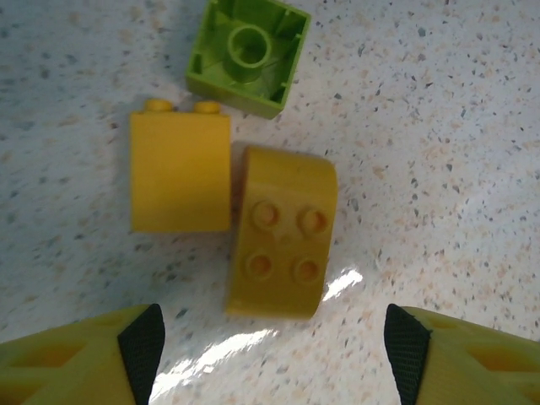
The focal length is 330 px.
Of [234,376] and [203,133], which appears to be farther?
[234,376]

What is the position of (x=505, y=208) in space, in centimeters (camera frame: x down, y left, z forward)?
(0.3, -10.7, 14.7)

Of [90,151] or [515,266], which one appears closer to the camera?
[90,151]

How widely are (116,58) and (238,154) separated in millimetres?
53

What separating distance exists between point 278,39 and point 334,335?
11.6 centimetres

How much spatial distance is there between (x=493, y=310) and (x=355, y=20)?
0.14 meters

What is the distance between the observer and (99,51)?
0.368 ft

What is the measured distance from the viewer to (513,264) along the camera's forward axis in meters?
0.15

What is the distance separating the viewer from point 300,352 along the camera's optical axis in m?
0.13

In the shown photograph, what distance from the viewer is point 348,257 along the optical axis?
134mm

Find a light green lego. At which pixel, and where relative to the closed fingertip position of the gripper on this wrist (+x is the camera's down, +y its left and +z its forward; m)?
(247, 56), offset (-0.084, 0.009, 0.018)

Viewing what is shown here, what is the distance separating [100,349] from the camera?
65 millimetres

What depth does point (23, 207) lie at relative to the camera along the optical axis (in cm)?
11.0

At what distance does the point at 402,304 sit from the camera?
140 millimetres

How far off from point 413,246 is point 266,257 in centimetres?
7.0

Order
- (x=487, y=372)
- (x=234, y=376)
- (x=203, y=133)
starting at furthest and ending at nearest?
(x=234, y=376)
(x=203, y=133)
(x=487, y=372)

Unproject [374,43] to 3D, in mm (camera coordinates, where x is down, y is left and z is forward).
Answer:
(-64, -42, 131)

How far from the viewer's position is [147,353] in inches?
3.26
